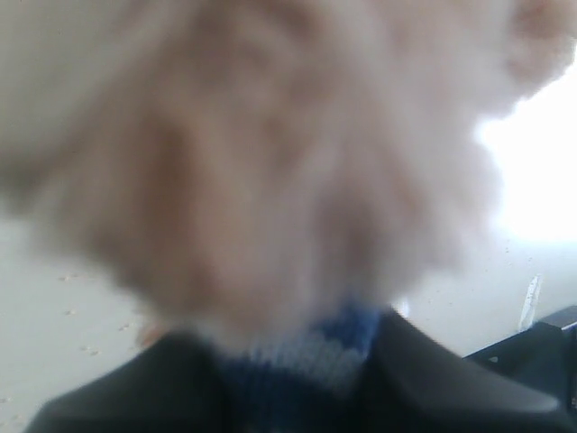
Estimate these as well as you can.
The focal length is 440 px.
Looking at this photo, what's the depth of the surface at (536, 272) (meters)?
Roughly 0.469m from the viewpoint.
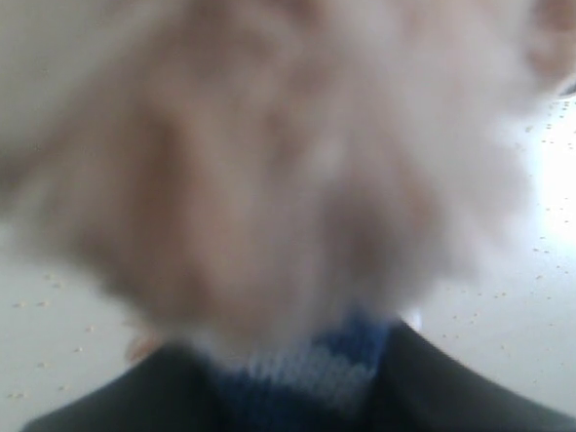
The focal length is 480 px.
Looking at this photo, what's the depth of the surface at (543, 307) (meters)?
Roughly 0.350m from the viewpoint.
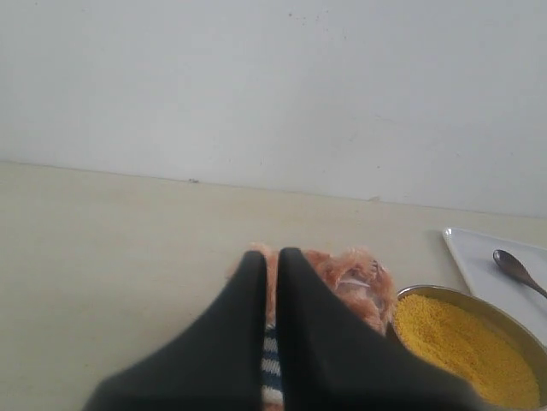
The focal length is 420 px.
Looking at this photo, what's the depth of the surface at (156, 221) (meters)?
Roughly 0.562m from the viewpoint.
